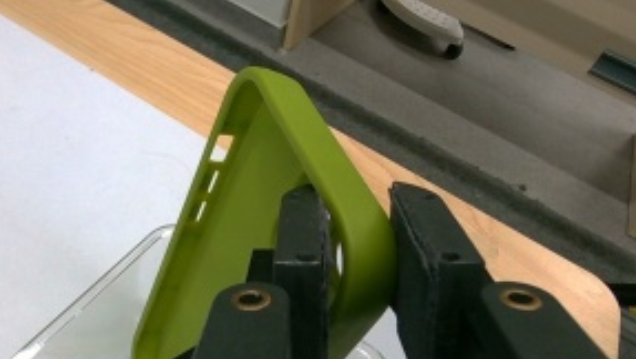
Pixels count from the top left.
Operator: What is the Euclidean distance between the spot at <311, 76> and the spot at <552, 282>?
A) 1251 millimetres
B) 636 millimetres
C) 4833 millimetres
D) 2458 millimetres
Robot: A) 1251 millimetres
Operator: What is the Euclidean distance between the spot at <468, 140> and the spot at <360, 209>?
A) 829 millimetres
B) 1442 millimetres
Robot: B) 1442 millimetres
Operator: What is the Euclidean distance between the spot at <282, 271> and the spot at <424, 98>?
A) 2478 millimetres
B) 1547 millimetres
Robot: B) 1547 millimetres
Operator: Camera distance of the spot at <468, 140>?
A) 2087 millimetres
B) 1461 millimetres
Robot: B) 1461 millimetres
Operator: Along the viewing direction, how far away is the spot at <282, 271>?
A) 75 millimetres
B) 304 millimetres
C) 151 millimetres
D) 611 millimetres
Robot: A) 75 millimetres
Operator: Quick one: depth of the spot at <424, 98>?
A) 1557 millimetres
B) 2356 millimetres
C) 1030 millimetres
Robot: A) 1557 millimetres
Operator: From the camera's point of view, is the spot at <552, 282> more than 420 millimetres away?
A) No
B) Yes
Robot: A) No
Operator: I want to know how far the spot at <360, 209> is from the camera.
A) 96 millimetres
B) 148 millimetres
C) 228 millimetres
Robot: A) 96 millimetres
